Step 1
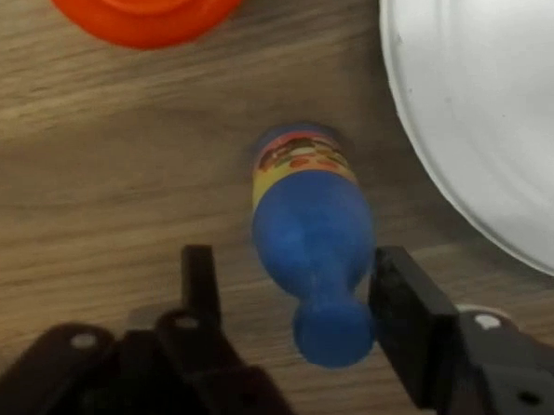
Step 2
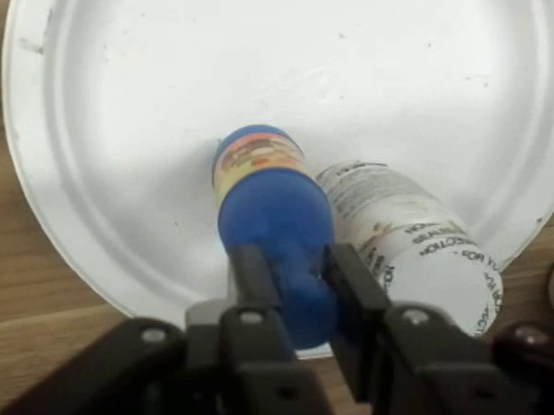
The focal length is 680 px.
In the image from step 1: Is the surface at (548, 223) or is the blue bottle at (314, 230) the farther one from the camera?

I'd go with the surface at (548, 223).

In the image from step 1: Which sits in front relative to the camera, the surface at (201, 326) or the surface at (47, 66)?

Going with the surface at (201, 326).

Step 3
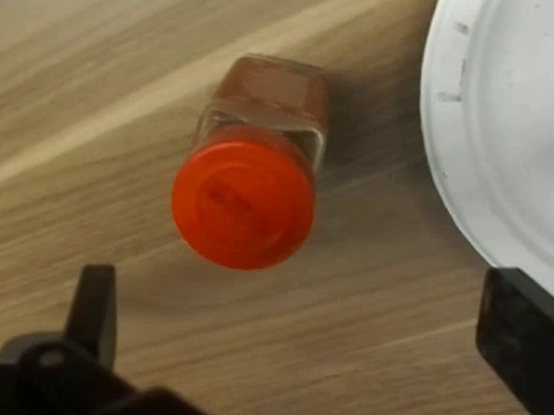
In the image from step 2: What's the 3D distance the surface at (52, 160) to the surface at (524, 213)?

My estimate is 18.2 cm.

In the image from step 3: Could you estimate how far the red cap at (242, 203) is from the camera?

It's about 20.4 cm away.

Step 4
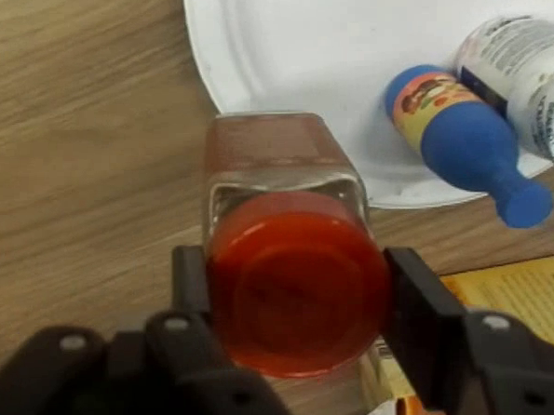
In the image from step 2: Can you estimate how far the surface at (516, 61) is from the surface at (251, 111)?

Estimated: 10.1 cm.

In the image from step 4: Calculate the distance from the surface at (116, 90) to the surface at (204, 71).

About 4.8 cm.

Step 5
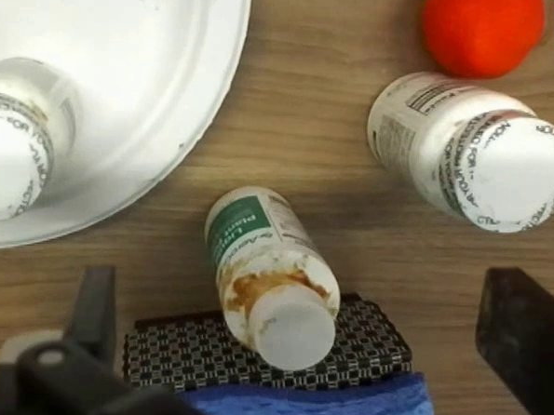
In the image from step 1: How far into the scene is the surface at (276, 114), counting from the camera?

The camera is 24.0 cm from the surface at (276, 114).

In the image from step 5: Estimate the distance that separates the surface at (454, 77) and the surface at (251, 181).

Looks like 9.3 cm.

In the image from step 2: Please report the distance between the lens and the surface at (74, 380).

Its depth is about 10.4 cm.

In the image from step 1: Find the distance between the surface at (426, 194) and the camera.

Depth: 25.4 cm.

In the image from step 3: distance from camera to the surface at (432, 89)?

The surface at (432, 89) sits about 27.3 cm away.

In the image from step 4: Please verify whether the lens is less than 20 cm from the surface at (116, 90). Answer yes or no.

no

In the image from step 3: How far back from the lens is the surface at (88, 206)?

33.4 cm.

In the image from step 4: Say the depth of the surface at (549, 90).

It's 26.5 cm away.

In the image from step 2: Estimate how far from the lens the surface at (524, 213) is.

The depth is 28.3 cm.

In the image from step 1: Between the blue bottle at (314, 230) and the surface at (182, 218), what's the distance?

Around 9.7 cm, point to point.

